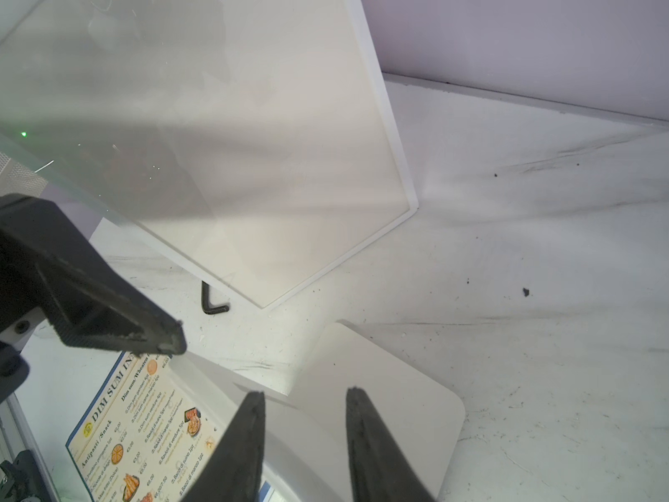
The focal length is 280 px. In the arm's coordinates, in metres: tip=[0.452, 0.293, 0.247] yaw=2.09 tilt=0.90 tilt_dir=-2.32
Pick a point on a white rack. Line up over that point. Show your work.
White rack: at (392, 390)
Spot straight below the gripper: (379, 380)
Error right in the picture ~ 0.012 m
Error up in the picture ~ -0.008 m
Picture right, in the arm's axes = (cos(yaw), sin(yaw)) = (cos(2.09), sin(2.09)) = (-0.496, 0.868)
Picture up, in the arm's axes = (-sin(yaw), cos(yaw)) = (-0.868, -0.496)
Move = error right * picture right + error up * picture up = 0.012 * (-0.496, 0.868) + (-0.008) * (-0.868, -0.496) = (0.001, 0.014) m
Target = tip + move = (0.452, 0.293) + (0.001, 0.014) = (0.453, 0.307) m
Length of the move = sqrt(0.001**2 + 0.014**2) = 0.014 m
Lined up before moving (within 0.02 m)? 0.014 < 0.02, so yes
